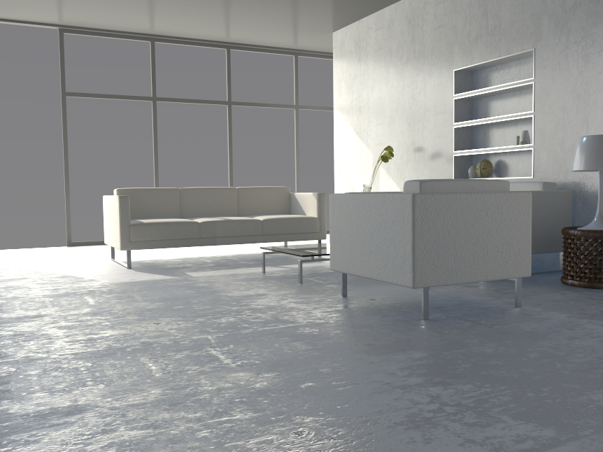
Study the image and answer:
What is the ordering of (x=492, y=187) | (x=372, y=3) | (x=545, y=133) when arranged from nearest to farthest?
(x=492, y=187) → (x=545, y=133) → (x=372, y=3)

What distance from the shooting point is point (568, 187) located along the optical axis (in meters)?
4.46

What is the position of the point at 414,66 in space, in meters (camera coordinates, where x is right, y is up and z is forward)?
(1.10, 1.55, 6.05)

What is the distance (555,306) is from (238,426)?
7.05 feet

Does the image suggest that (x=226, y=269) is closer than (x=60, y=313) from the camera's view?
No

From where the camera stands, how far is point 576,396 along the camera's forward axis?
1799mm

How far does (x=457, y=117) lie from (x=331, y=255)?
2.64 meters

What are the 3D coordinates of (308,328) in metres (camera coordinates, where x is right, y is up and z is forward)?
(0.03, -0.46, 2.76)

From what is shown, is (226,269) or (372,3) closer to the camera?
(226,269)

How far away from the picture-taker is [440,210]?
2.88 m

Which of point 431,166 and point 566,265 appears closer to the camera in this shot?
point 566,265

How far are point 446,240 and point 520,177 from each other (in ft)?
7.44

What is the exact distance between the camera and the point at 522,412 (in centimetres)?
168

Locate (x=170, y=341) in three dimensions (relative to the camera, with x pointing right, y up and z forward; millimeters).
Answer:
(-541, -475, 2569)

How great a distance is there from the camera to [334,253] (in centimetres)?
349

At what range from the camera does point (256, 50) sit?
8.12 metres

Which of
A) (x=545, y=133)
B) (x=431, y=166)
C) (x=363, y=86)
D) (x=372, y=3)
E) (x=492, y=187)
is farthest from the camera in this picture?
(x=363, y=86)

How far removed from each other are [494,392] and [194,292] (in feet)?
7.63

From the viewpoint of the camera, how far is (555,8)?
4.51 metres

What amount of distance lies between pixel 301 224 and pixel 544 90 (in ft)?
7.64

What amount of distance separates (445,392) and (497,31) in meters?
3.98

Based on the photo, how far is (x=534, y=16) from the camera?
15.4ft

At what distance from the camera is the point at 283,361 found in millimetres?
2231
